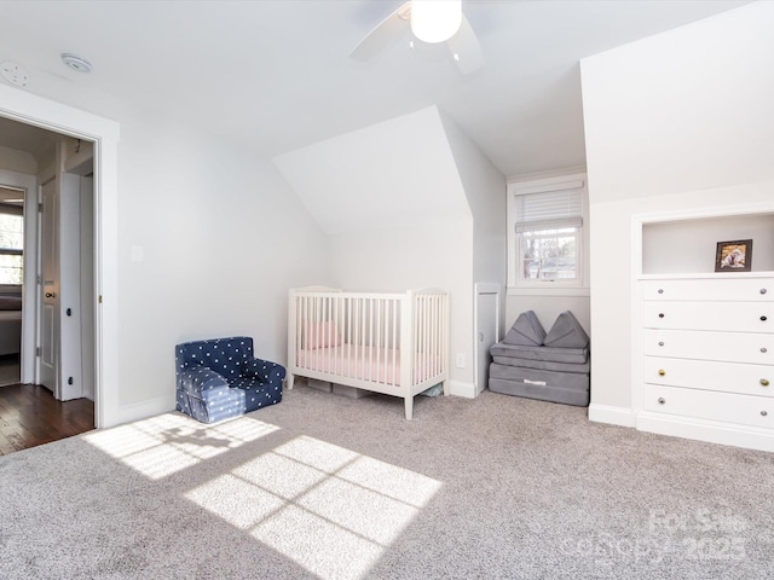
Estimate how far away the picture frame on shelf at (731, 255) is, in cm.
241.4
